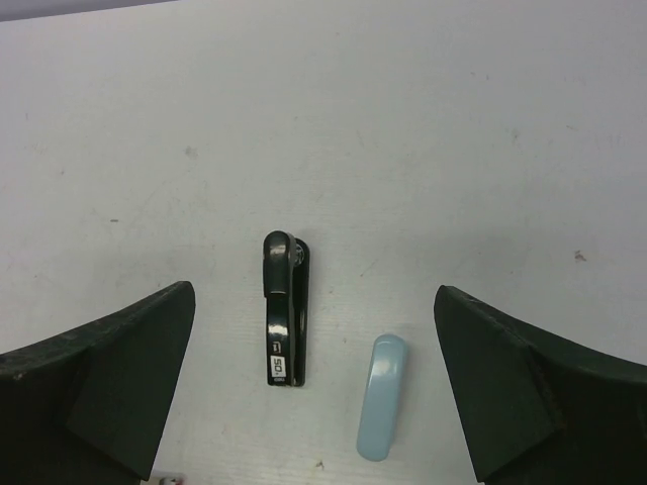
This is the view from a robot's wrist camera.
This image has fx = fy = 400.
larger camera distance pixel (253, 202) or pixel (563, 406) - Pixel (253, 202).
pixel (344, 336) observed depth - 40 cm.
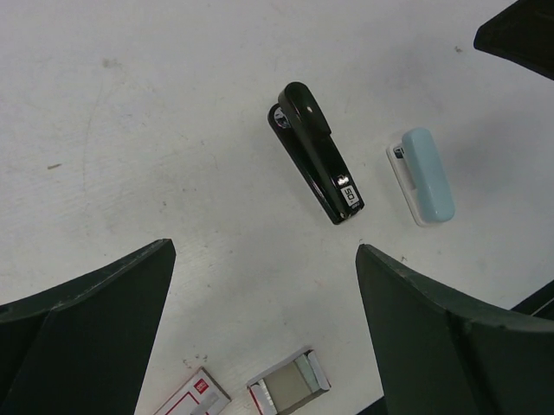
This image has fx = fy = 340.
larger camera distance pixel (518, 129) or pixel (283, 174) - Pixel (518, 129).
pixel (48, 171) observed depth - 33 cm.
